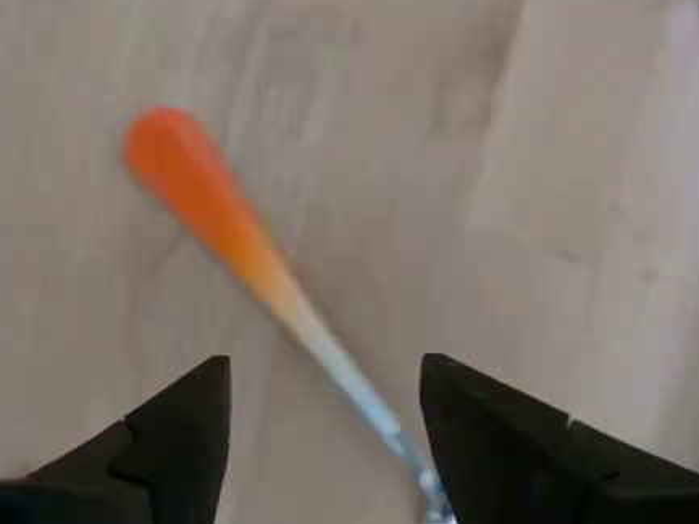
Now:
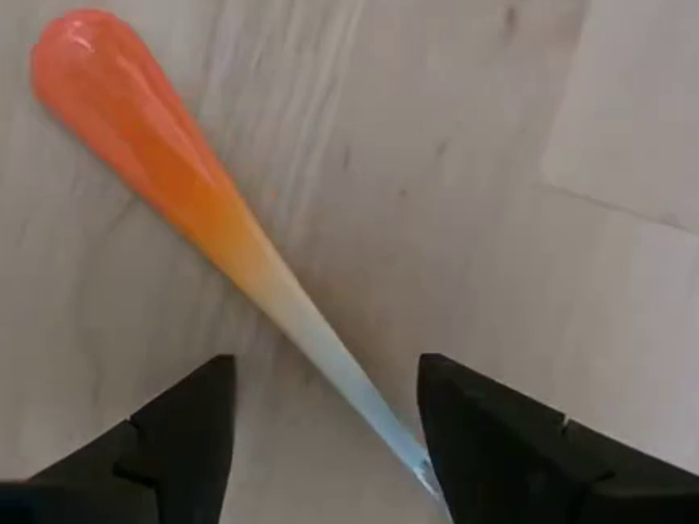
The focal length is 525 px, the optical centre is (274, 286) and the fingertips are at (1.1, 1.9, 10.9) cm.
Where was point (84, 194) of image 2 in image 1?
[146, 231]
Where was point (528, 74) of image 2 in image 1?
[455, 154]
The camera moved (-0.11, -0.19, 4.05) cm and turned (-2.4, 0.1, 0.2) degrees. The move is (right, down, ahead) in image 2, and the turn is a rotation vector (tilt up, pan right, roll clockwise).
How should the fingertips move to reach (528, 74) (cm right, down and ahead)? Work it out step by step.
Same point in image 1: (455, 154)
Lens distortion: small
Without the rotation = (455, 154) rotated by (2.4, -0.1, -0.2) degrees = (456, 130)
Disparity in x = 456 − 528 = -72 px
Pixels from centre = 456 − 274 = 182 px
Depth = (focal length × move right − pixels from centre × move ahead) ÷ disparity = (525 × (-0.11) − 182 × 4.05) ÷ (-72) = (-57.75 − 737.1) ÷ (-72) = -794.85 ÷ (-72) = 11.0 cm
Right of the camera = (x − centre x) × depth ÷ focal length = (528 − 274) × 11.0 ÷ 525 = 5.3 cm
Down from the camera = (y − centre y) × depth ÷ focal length = (74 − 286) × 11.0 ÷ 525 = -4.4 cm
From the fingertips = (right, down, depth) − fingertips = (5.3, -4.4, 11.0) − (1.1, 1.9, 10.9) = (4.2, -6.3, 0.1) cm
Would the fingertips close on that exact spot? no
